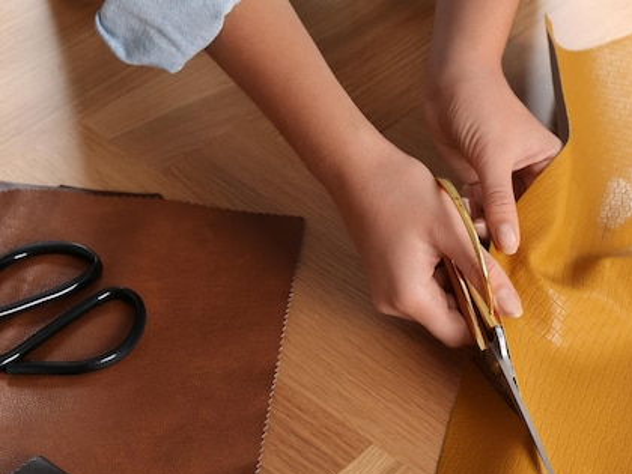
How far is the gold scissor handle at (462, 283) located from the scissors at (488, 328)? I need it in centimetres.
3.6 centimetres.
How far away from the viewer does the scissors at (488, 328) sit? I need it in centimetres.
93.4 centimetres.
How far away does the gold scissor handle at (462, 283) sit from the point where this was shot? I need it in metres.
0.955 metres.
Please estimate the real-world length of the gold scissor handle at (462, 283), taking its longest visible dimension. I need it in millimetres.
99 millimetres.
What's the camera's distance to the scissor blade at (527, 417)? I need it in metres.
0.918 metres.
